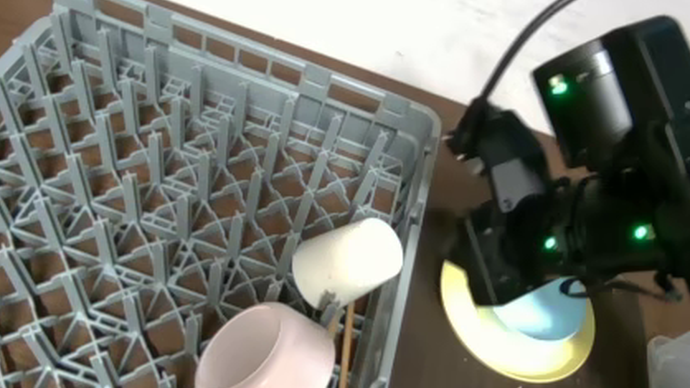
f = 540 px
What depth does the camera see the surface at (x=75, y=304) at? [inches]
It's roughly 18.9 in from the lens.
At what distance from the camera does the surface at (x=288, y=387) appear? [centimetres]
The depth is 38.6 cm.
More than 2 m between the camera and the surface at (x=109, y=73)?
No.
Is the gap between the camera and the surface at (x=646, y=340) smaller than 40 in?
Yes.
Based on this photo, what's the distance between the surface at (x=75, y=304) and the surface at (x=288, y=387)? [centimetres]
I get 23.2 cm.
